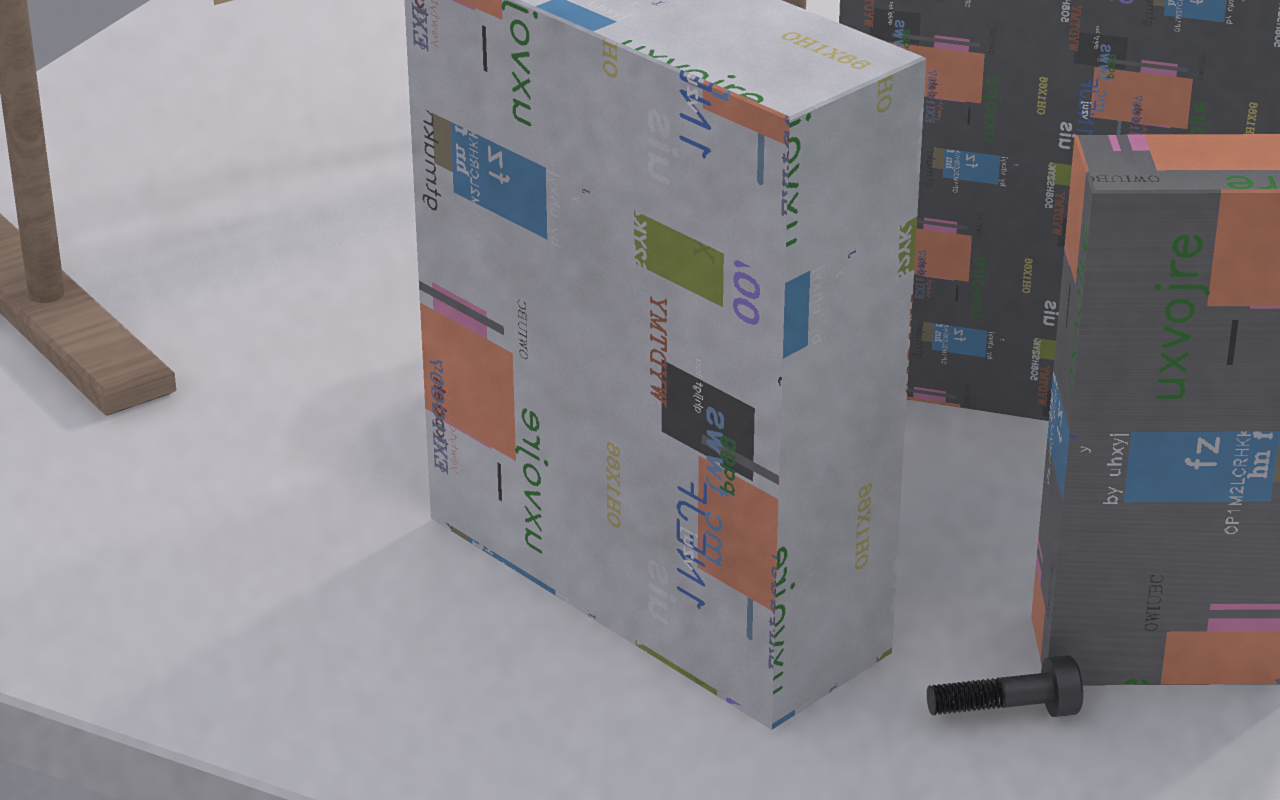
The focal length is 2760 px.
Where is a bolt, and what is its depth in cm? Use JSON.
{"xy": [1015, 691], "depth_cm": 87.3}
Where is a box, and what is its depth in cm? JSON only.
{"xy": [673, 320], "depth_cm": 83.3}
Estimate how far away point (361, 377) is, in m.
1.060
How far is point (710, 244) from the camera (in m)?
0.807
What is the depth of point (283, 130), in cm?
124.0
